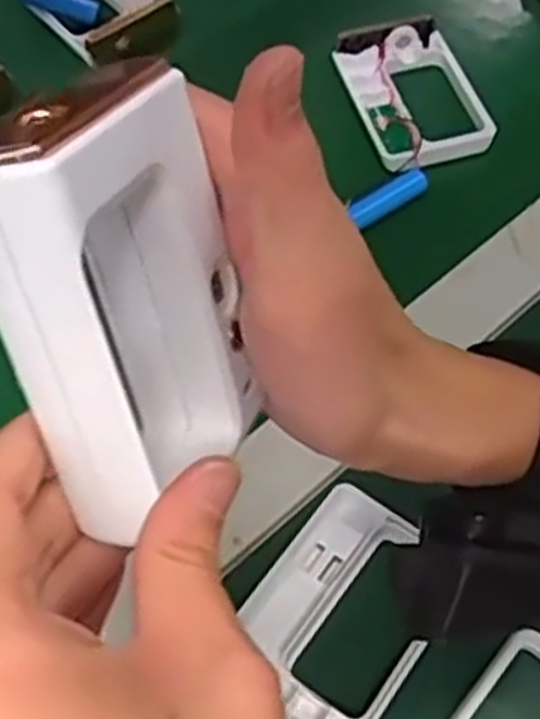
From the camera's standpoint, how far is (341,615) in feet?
1.23

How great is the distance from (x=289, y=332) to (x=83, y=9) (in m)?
0.46

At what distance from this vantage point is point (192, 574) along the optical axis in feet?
0.66

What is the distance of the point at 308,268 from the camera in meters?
0.21

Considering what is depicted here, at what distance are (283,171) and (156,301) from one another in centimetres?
5.2

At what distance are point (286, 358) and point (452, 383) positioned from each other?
0.182 ft

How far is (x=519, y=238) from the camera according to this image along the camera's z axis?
48.6 centimetres

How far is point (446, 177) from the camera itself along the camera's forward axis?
51.7 centimetres

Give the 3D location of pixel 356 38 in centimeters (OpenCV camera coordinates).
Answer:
(5.2, -19.1, 55.5)

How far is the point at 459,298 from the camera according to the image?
47.8 centimetres

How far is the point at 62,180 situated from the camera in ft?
0.58

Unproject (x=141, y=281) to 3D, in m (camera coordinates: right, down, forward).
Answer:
(-0.030, -0.019, 0.231)

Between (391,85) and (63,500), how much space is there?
39.3cm

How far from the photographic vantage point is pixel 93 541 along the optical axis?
8.83 inches

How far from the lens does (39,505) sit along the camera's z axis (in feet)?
0.71

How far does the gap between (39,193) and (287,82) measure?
53 mm

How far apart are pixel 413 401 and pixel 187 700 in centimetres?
9.5

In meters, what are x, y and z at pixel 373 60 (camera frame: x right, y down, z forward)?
(0.062, -0.179, 0.558)
